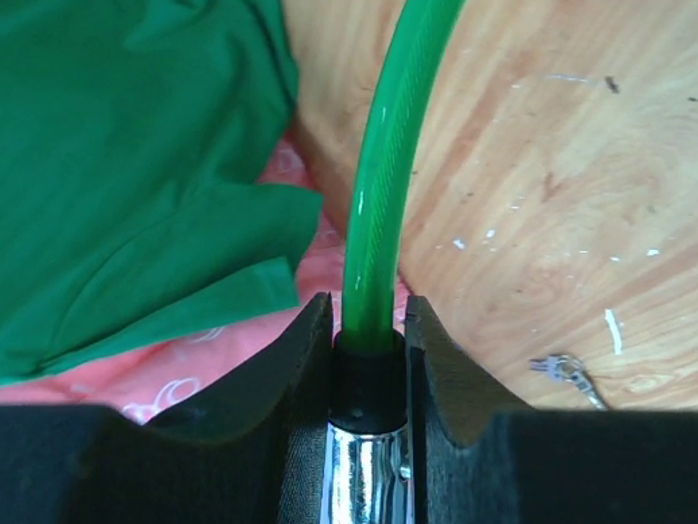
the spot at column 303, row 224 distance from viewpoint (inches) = 19
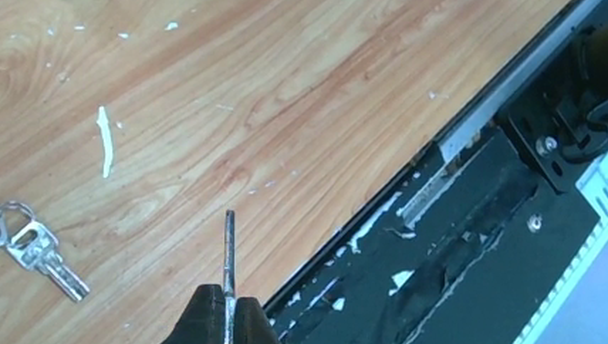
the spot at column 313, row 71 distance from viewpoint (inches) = 14
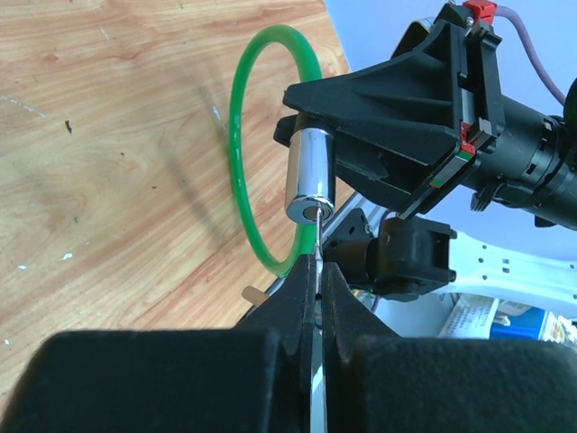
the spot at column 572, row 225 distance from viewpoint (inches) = 9
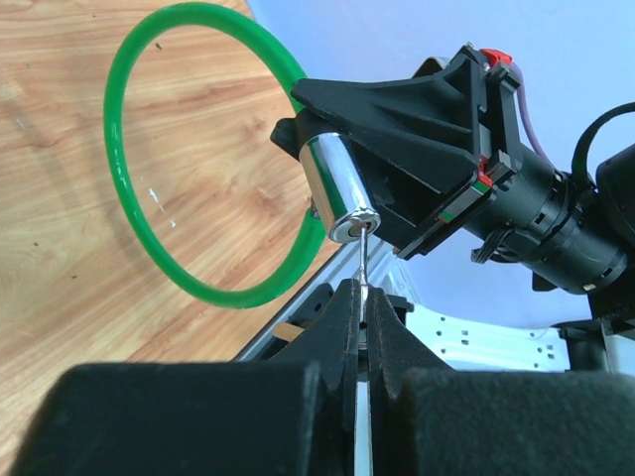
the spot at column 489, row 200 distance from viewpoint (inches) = 7
